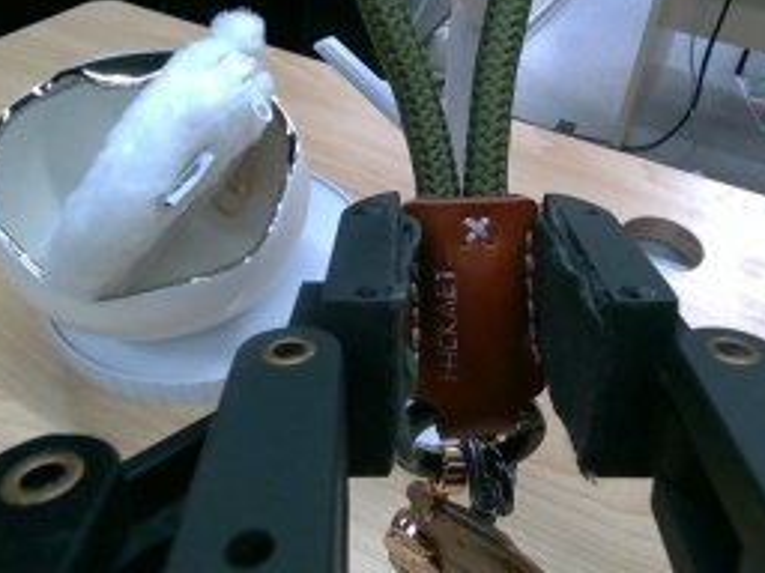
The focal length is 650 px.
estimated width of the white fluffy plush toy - 35 millimetres.
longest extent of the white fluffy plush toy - 123 millimetres.
